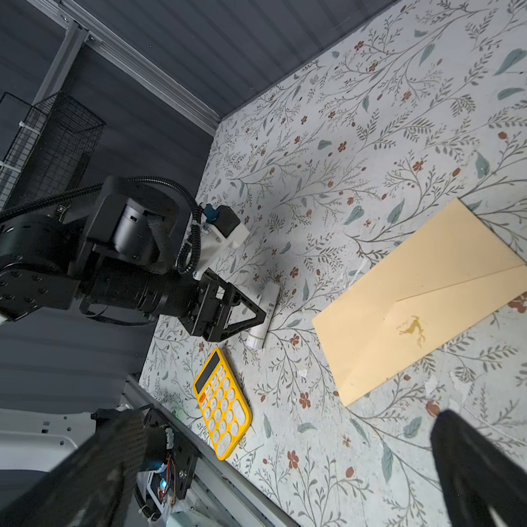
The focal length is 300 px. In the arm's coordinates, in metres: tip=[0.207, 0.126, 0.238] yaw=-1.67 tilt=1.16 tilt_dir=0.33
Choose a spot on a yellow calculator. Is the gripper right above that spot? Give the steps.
Yellow calculator: at (221, 404)
Going straight down, the gripper lands at: (478, 429)
Gap right in the image ≈ -0.346 m
Gap up in the image ≈ 0.039 m
Image right, in the arm's axes = (cos(yaw), sin(yaw)) = (cos(-1.67), sin(-1.67)) = (-0.099, -0.995)
Image up, in the arm's axes = (-sin(yaw), cos(yaw)) = (0.995, -0.099)
Move = gap right × image right + gap up × image up = -0.346 × (-0.099, -0.995) + 0.039 × (0.995, -0.099) = (0.073, 0.340) m
Target = tip + move = (0.207, 0.126) + (0.073, 0.340) = (0.280, 0.466) m
Length of the move = √(0.073² + 0.340²) = 0.348 m
Lined up (within 0.02 m)? 0.348 ≥ 0.02, so no
